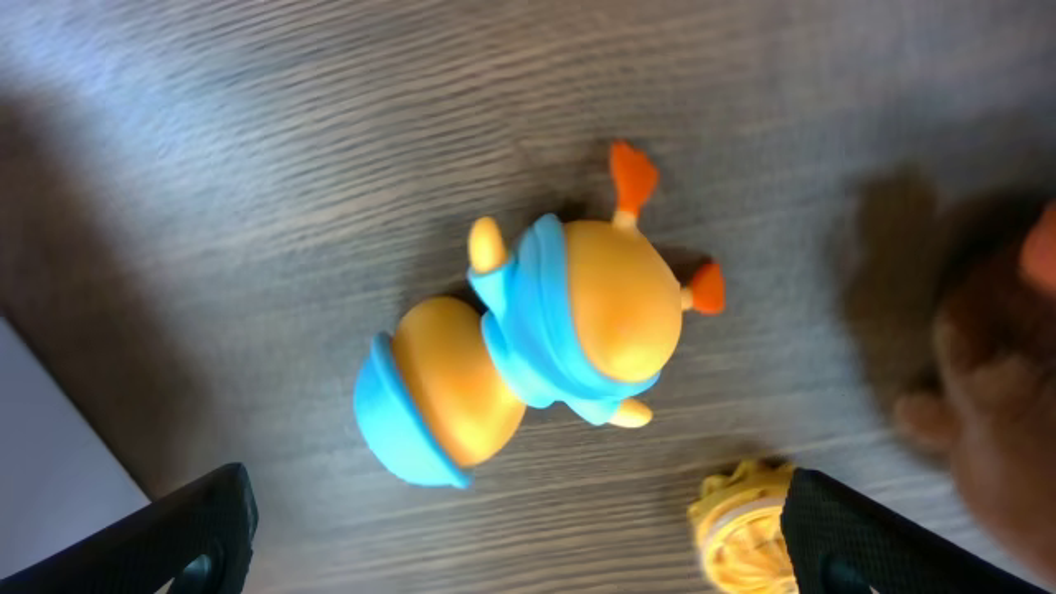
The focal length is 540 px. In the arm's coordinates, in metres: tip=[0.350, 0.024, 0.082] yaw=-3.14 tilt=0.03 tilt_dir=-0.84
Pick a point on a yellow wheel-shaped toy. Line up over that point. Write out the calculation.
Yellow wheel-shaped toy: pixel (735, 513)
Where the gripper would land: (527, 352)
Error right in the picture ≈ 0.074 m
Error up in the picture ≈ -0.075 m
Picture right, in the arm's axes = (cos(yaw), sin(yaw)) = (cos(-3.14), sin(-3.14)) = (-1.000, -0.002)
Picture up, in the arm's axes = (-sin(yaw), cos(yaw)) = (0.002, -1.000)
Move = error right × picture right + error up × picture up = 0.074 × (-1.000, -0.002) + (-0.075) × (0.002, -1.000) = (-0.074, 0.075) m
New position = tip + move = (0.350, 0.024) + (-0.074, 0.075) = (0.276, 0.099) m
Distance to move = √((-0.074)² + 0.075²) = 0.105 m
Already lined up (within 0.02 m)? 0.105 ≥ 0.02, so no
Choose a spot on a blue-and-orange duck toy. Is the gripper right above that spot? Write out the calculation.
Blue-and-orange duck toy: pixel (570, 344)
Where the gripper would land: (527, 352)
Error right in the picture ≈ 0.011 m
Error up in the picture ≈ 0.006 m
Picture right, in the arm's axes = (cos(yaw), sin(yaw)) = (cos(-3.14), sin(-3.14)) = (-1.000, -0.002)
Picture up, in the arm's axes = (-sin(yaw), cos(yaw)) = (0.002, -1.000)
Move = error right × picture right + error up × picture up = 0.011 × (-1.000, -0.002) + 0.006 × (0.002, -1.000) = (-0.011, -0.006) m
New position = tip + move = (0.350, 0.024) + (-0.011, -0.006) = (0.339, 0.018) m
Distance to move = √((-0.011)² + (-0.006)²) = 0.013 m
Lined up (within 0.02 m)? 0.013 < 0.02, so yes
